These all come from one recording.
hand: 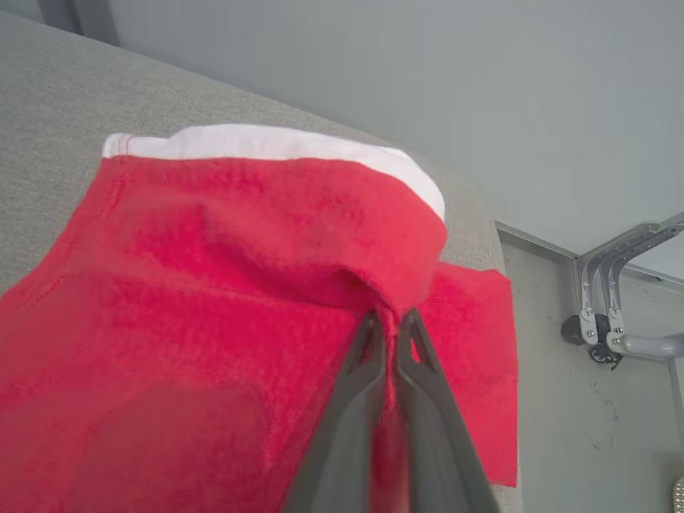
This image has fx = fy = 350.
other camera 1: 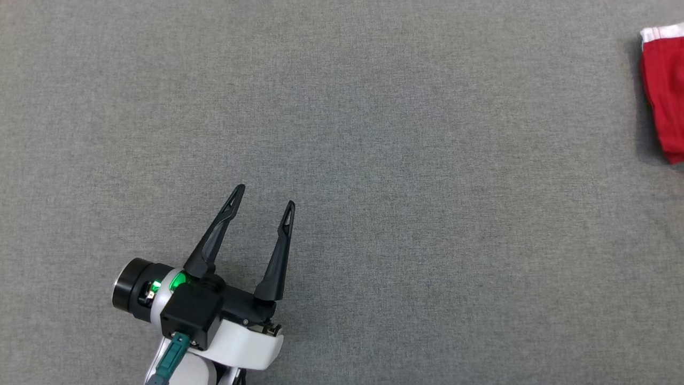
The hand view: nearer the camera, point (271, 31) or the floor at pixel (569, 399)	Point (271, 31)
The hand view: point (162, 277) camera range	5.7 in
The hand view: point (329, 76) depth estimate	21.5 in
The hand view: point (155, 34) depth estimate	21.5 in
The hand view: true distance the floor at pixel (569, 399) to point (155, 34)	37.9 in
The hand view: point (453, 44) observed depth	18.2 in
